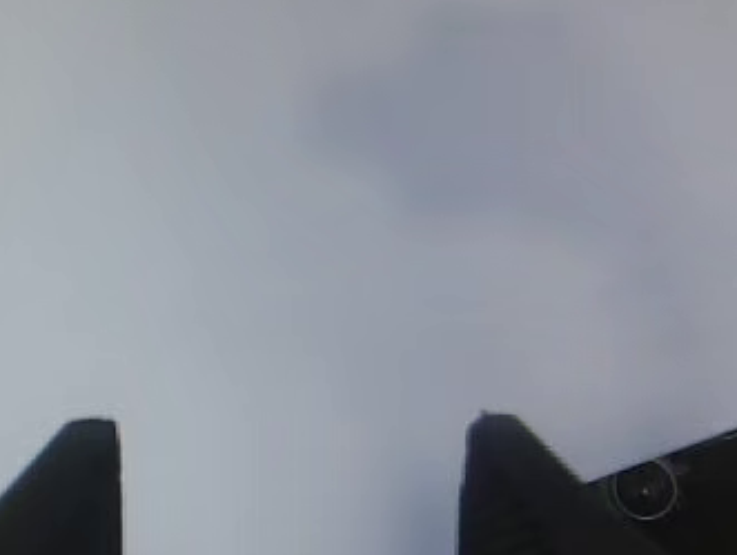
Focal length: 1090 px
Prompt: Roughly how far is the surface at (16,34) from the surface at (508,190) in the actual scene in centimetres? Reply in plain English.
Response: As the crow flies, the surface at (16,34) to the surface at (508,190) is 16.5 centimetres.

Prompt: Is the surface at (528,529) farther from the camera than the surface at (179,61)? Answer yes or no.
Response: No

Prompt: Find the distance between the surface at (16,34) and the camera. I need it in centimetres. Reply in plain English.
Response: Measured from the camera, the surface at (16,34) is 34.2 centimetres away.

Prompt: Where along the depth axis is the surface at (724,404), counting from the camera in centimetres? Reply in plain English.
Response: The z-distance from the camera to the surface at (724,404) is 34.9 centimetres.

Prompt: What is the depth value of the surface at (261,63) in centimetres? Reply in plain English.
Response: The camera is separated from the surface at (261,63) by 34.7 centimetres.

